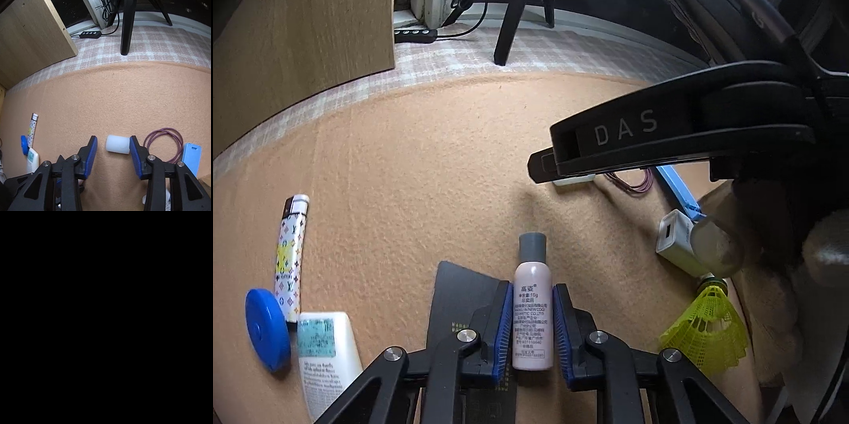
[request] Depth of the light blue case at (191, 158) from the viewer (meters)?
[reply] 0.075 m
[request] Pick the farther one: the white cylinder at (117, 144) or the checked cloth at (144, 45).
[reply] the checked cloth
[request] Any idea how far the checked cloth at (144, 45) is from the light blue case at (191, 158) (meters)?
[reply] 0.207 m
[request] Say the depth of the surface at (57, 134). (in meters)
[reply] 0.160 m
[request] For the surface at (87, 83) and the surface at (175, 153), which is farther from the camera?
[reply] the surface at (87, 83)
[request] The surface at (72, 96) is how far from the camera (meters)?
[reply] 0.172 m
[request] What distance separates the surface at (118, 33) from the camera (meters)?
[reply] 0.196 m
